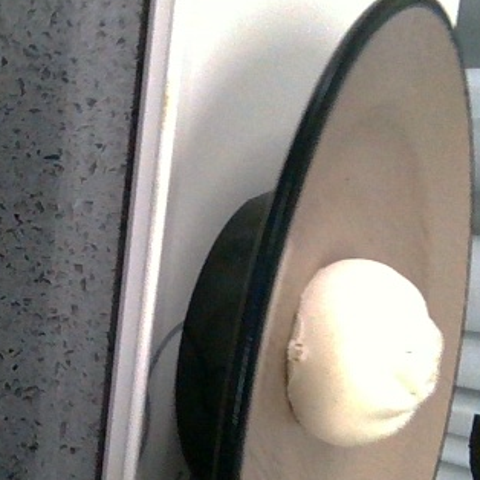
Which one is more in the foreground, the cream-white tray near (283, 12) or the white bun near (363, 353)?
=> white bun
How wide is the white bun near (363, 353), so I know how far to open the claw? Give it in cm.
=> 4.3
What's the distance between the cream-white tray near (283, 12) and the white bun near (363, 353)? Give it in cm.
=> 11.9
